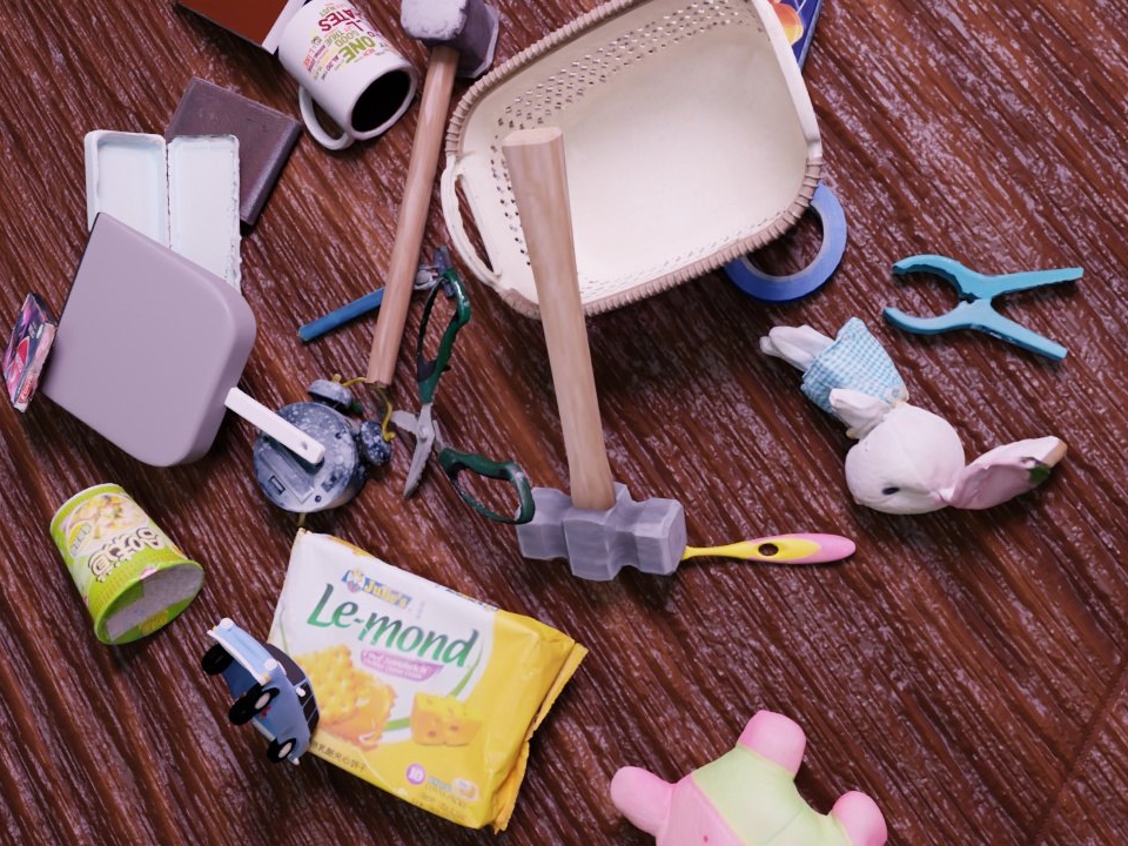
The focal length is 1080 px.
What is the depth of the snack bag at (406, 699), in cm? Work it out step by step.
Edge pixels: (272, 620), (534, 734)
Real span ≈ 21.9 cm
Span in the image = √((534 - 272)² + (734 - 620)²) = 286 px
Distance = focal length × real span / span in the image = 1080 × 21.9 / 286 = 82.7 cm
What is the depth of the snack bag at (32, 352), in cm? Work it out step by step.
Edge pixels: (45, 303), (10, 401)
Real span ≈ 9.0 cm
Span in the image = √((45 - 10)² + (401 - 303)²) = 104 px
Distance = focal length × real span / span in the image = 1080 × 9.0 / 104 = 93.5 cm
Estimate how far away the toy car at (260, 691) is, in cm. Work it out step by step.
Edge pixels: (209, 633), (312, 734)
Real span ≈ 10.1 cm
Span in the image = √((312 - 209)² + (734 - 633)²) = 144 px
Distance = focal length × real span / span in the image = 1080 × 10.1 / 144 = 75.8 cm
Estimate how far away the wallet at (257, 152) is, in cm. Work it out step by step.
Edge pixels: (170, 122), (279, 176)
Real span ≈ 10.6 cm
Span in the image = √((279 - 170)² + (176 - 122)²) = 122 px
Distance = focal length × real span / span in the image = 1080 × 10.6 / 122 = 93.8 cm
